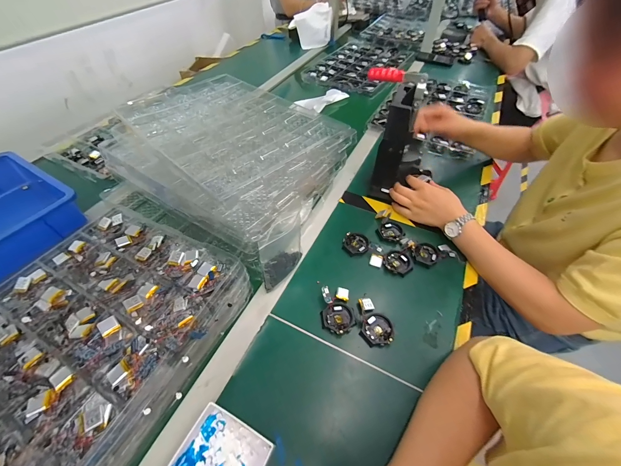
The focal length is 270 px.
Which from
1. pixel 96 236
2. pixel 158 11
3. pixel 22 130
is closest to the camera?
pixel 96 236

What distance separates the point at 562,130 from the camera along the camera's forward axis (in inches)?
22.59

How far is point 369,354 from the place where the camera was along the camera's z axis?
0.410 meters

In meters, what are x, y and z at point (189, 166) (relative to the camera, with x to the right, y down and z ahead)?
(-0.214, -0.118, 0.481)

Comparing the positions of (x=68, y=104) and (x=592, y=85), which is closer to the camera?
(x=592, y=85)

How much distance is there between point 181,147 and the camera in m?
0.516

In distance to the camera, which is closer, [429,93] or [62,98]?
[429,93]

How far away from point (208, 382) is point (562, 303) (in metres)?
0.521

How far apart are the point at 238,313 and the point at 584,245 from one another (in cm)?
57.1

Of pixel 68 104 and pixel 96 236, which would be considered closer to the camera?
pixel 96 236

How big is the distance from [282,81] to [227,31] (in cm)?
141.6

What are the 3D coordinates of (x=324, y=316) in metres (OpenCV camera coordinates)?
(0.023, 0.135, 0.443)

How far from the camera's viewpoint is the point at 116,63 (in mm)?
1648

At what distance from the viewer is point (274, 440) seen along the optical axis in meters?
0.348

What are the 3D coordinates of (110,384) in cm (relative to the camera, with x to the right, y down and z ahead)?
(-23.6, 17.8, 32.1)

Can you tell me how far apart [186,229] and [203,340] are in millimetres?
244

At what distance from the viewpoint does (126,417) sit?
0.999 feet

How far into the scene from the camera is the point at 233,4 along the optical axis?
6.418 ft

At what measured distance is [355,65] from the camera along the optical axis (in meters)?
1.091

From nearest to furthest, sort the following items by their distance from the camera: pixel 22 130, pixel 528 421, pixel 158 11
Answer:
pixel 528 421 → pixel 22 130 → pixel 158 11

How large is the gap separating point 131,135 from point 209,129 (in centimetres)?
15.5

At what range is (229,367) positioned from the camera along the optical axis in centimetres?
40.3

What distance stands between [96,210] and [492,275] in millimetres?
796
